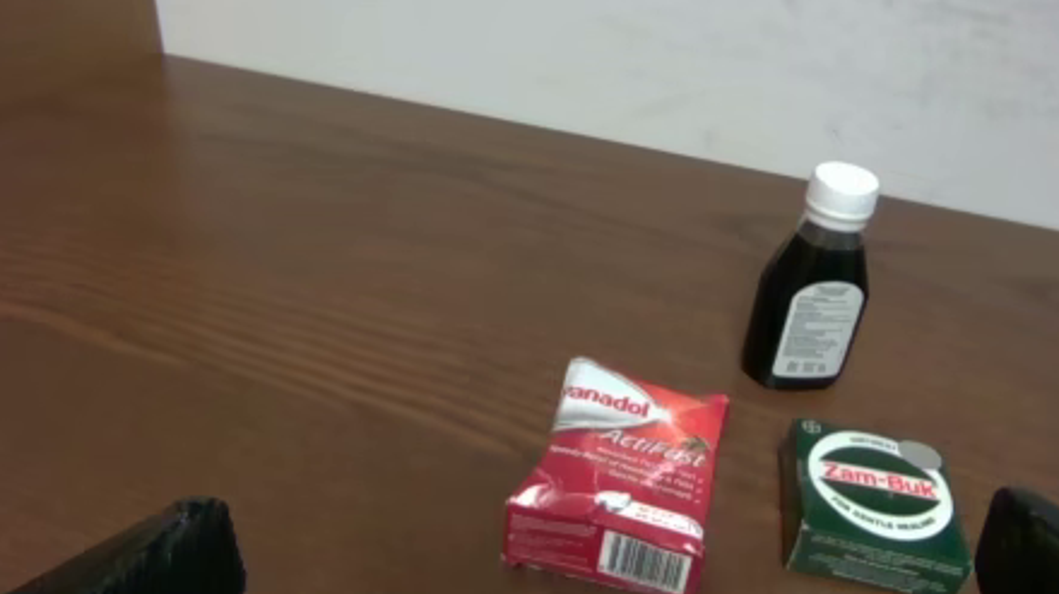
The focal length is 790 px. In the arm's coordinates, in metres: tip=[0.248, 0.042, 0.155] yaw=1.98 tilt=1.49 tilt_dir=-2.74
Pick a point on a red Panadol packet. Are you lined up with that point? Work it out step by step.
Red Panadol packet: at (610, 503)
Spot straight below the gripper: below the picture
Gap right in the picture ~ 0.024 m
Gap up in the picture ~ 0.123 m
Picture right, in the arm's axes = (cos(yaw), sin(yaw)) = (cos(1.98), sin(1.98)) = (-0.398, 0.917)
Picture up, in the arm's axes = (-sin(yaw), cos(yaw)) = (-0.917, -0.398)
Move = gap right * picture right + gap up * picture up = 0.024 * (-0.398, 0.917) + 0.123 * (-0.917, -0.398) = (-0.122, -0.027) m
New position = tip + move = (0.248, 0.042) + (-0.122, -0.027) = (0.126, 0.015) m
Length of the move = sqrt((-0.122)**2 + (-0.027)**2) = 0.125 m
Lined up (within 0.02 m)? 0.125 >= 0.02, so no
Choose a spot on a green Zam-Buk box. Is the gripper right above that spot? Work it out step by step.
Green Zam-Buk box: at (870, 520)
Spot straight below the gripper: below the picture
Gap right in the picture ~ 0.122 m
Gap up in the picture ~ 0.132 m
Picture right, in the arm's axes = (cos(yaw), sin(yaw)) = (cos(1.98), sin(1.98)) = (-0.398, 0.917)
Picture up, in the arm's axes = (-sin(yaw), cos(yaw)) = (-0.917, -0.398)
Move = gap right * picture right + gap up * picture up = 0.122 * (-0.398, 0.917) + 0.132 * (-0.917, -0.398) = (-0.170, 0.059) m
New position = tip + move = (0.248, 0.042) + (-0.170, 0.059) = (0.078, 0.101) m
Length of the move = sqrt((-0.170)**2 + 0.059**2) = 0.180 m
Lined up (within 0.02 m)? 0.180 >= 0.02, so no
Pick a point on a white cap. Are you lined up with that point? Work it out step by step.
White cap: at (843, 186)
Spot straight below the gripper: below the picture
Gap right in the picture ~ 0.116 m
Gap up in the picture ~ 0.240 m
Picture right, in the arm's axes = (cos(yaw), sin(yaw)) = (cos(1.98), sin(1.98)) = (-0.398, 0.917)
Picture up, in the arm's axes = (-sin(yaw), cos(yaw)) = (-0.917, -0.398)
Move = gap right * picture right + gap up * picture up = 0.116 * (-0.398, 0.917) + 0.240 * (-0.917, -0.398) = (-0.266, 0.011) m
New position = tip + move = (0.248, 0.042) + (-0.266, 0.011) = (-0.018, 0.053) m
Length of the move = sqrt((-0.266)**2 + 0.011**2) = 0.266 m
Lined up (within 0.02 m)? 0.266 >= 0.02, so no
